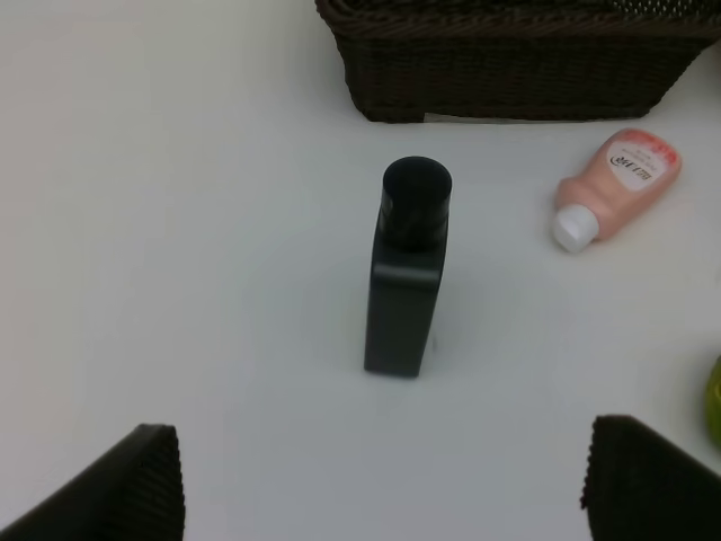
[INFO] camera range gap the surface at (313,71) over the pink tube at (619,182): 98 mm
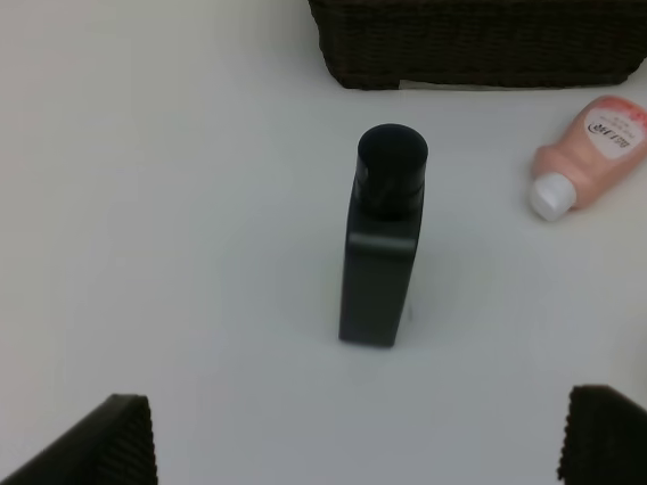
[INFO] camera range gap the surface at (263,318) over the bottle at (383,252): 94 mm
